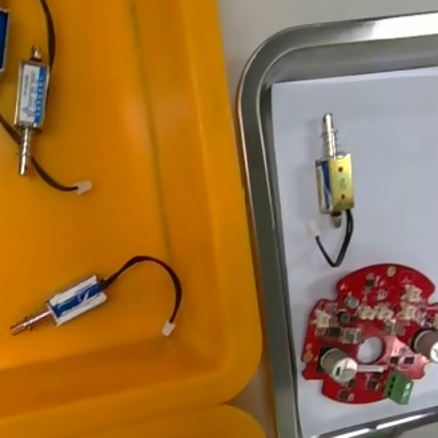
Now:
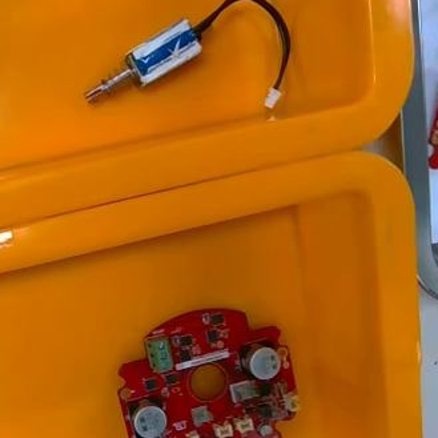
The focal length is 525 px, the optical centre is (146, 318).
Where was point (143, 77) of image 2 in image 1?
[57, 319]
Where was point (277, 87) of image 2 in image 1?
[172, 320]
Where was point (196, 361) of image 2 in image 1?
out of view
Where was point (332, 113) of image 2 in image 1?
[196, 380]
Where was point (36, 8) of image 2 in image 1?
out of view
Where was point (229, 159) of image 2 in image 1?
[113, 415]
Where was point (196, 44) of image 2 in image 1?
[102, 295]
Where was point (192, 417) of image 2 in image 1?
out of view
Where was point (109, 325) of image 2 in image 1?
out of view
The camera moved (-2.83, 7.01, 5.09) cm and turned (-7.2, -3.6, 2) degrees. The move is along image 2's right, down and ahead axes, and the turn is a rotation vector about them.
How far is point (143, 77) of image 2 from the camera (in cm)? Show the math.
Same point in image 1: (57, 319)
Lens distortion: small
Without the rotation = (57, 319) rotated by (7.2, 3.6, -2) degrees = (89, 256)
Shift in y = 256 - 77 = 179 px
Pixels from centre = 256 - 318 = -62 px
Depth = (focal length × move down - pixels from centre × move ahead) / shift = (525 × 7.01 - (-62) × 5.09) / 179 = (3680.25 - (-315.58)) / 179 = 3995.83 / 179 = 22.3 cm
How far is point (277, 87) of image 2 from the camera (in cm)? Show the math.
Same point in image 1: (172, 320)
Lens distortion: small
Without the rotation = (172, 320) rotated by (7.2, 3.6, -2) degrees = (204, 252)
Shift in y = 252 - 87 = 165 px
Pixels from centre = 252 - 318 = -66 px
Depth = (focal length × move down - pixels from centre × move ahead) / shift = (525 × 7.01 - (-66) × 5.09) / 165 = (3680.25 - (-335.94)) / 165 = 4016.19 / 165 = 24.3 cm
